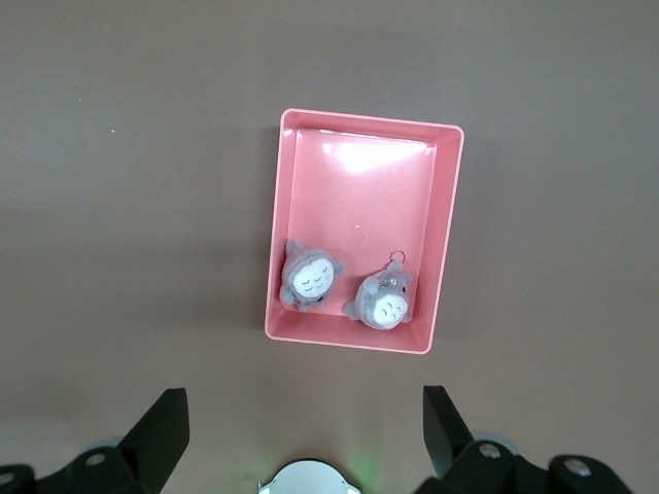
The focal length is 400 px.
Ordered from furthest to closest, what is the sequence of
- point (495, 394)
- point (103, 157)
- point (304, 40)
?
point (495, 394) → point (103, 157) → point (304, 40)

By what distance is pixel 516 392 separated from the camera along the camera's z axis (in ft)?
2.278

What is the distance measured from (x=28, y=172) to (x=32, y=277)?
17.8 cm

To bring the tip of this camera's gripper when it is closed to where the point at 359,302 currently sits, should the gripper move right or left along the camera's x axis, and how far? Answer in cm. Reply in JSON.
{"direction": "right", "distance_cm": 5.4}

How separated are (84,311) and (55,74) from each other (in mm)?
384

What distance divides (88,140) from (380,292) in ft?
1.699

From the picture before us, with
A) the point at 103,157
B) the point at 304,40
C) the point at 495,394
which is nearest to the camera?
the point at 304,40

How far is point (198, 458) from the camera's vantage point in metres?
0.738

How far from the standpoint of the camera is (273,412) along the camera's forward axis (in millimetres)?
714

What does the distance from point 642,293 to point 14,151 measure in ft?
3.435

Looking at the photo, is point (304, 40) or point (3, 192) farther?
point (3, 192)

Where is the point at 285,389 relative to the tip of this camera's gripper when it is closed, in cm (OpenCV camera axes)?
(-7.1, 19.0, 54.1)

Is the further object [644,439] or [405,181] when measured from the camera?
[644,439]

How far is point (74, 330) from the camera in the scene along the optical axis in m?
0.692

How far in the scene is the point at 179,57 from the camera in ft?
1.961

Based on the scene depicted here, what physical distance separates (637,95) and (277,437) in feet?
2.668

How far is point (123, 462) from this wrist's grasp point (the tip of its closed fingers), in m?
0.075

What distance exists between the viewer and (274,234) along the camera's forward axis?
1.838ft

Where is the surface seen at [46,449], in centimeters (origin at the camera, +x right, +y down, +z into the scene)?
(-53.6, 37.7, 74.2)

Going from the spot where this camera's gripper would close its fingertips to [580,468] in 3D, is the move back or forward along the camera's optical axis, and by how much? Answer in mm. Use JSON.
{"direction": "back", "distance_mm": 70}

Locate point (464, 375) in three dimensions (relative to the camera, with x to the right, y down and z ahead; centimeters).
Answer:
(23.1, 22.0, 69.0)

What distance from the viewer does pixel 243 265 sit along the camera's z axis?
2.166ft

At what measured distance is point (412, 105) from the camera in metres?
0.603

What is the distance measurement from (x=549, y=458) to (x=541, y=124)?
590 mm

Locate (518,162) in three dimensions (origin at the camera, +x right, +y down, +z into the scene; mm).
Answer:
(290, -135, 616)

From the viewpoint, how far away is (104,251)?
0.662 m
